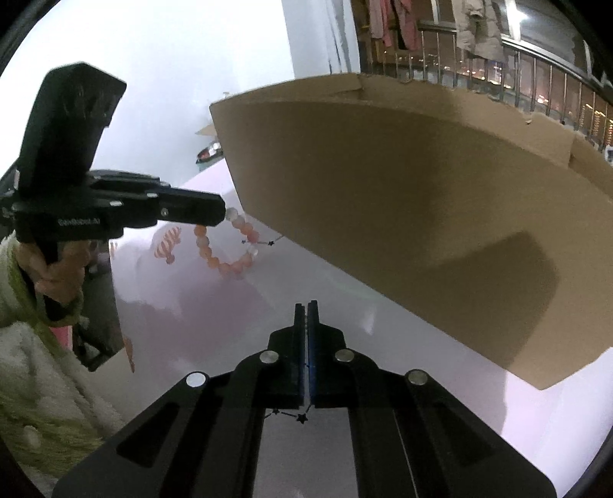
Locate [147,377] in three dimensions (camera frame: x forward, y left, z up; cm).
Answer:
(13.3, 12.0, -9.4)

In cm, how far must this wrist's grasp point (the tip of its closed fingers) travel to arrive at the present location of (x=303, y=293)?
4.2

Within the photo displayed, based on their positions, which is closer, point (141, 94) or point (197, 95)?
point (141, 94)

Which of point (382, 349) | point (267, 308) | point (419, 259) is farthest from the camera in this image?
point (267, 308)

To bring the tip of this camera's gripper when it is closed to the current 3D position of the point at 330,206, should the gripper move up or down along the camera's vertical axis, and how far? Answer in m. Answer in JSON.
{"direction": "up", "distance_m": 0.064}

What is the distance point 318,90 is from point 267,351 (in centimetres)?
27.1

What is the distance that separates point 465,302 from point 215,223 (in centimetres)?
16.0

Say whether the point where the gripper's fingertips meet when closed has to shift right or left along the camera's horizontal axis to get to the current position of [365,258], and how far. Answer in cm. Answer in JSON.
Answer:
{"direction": "right", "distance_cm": 3.6}

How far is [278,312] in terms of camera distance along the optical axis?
0.162m

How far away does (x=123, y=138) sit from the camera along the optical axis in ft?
3.172

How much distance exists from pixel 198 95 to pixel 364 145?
1.574 m

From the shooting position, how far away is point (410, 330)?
0.134 meters

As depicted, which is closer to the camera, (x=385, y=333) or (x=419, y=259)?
(x=419, y=259)

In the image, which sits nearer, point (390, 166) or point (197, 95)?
point (390, 166)

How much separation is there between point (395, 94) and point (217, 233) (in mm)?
273

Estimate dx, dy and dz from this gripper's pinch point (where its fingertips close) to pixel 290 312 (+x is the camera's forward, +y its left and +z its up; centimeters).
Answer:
(3.2, 1.1, -0.4)

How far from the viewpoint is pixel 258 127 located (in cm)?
12.9

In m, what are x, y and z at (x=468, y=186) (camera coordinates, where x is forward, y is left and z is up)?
(0.063, -0.056, 0.023)

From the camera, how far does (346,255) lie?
156 mm

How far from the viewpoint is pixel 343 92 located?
0.812 feet

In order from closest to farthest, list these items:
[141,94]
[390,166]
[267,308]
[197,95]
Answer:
[390,166]
[267,308]
[141,94]
[197,95]

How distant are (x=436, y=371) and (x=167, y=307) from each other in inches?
8.34

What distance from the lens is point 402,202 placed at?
92 millimetres

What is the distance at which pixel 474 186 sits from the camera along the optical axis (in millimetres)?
61

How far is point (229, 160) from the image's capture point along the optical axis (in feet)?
0.631

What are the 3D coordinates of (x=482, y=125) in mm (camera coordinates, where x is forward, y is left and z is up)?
(173, -195, 143)

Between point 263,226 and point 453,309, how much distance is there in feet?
0.596
